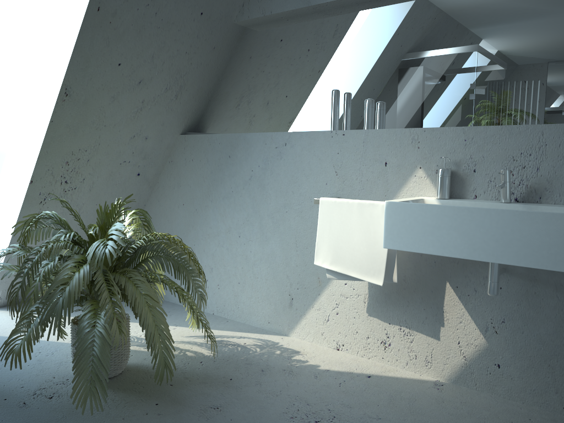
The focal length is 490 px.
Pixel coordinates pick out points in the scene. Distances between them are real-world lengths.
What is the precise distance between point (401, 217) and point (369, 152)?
61 centimetres

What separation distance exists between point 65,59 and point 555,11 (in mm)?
2345

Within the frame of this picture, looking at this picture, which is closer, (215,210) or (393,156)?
(393,156)

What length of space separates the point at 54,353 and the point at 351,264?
166 cm

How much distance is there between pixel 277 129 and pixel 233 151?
1.06ft

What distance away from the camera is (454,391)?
7.47 feet

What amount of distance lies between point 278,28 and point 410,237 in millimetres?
1666

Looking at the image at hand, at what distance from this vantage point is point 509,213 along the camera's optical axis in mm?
1773

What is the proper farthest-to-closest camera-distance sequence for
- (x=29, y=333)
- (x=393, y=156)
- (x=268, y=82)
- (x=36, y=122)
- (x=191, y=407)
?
(x=268, y=82) > (x=36, y=122) > (x=393, y=156) > (x=191, y=407) > (x=29, y=333)

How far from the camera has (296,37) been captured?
2.92m

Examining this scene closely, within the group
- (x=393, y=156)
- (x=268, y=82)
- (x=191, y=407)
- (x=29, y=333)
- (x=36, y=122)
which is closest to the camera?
(x=29, y=333)

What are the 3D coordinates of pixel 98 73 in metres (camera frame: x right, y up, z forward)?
(-1.01, 0.76, 2.68)

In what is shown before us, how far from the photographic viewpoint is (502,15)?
7.28 ft

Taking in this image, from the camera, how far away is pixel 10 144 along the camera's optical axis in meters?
2.99

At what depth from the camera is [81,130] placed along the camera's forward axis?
9.40 feet

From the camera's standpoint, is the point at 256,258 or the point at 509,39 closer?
the point at 509,39

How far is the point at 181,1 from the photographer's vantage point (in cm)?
271

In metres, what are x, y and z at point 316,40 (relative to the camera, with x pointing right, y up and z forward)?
(0.20, 0.99, 2.83)

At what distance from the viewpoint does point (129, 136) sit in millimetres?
3141

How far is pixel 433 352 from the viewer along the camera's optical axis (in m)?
2.41

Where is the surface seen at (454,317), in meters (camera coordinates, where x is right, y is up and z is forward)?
(0.82, -0.51, 2.33)

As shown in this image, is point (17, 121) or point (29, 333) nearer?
point (29, 333)

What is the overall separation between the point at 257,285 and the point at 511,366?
1.50m
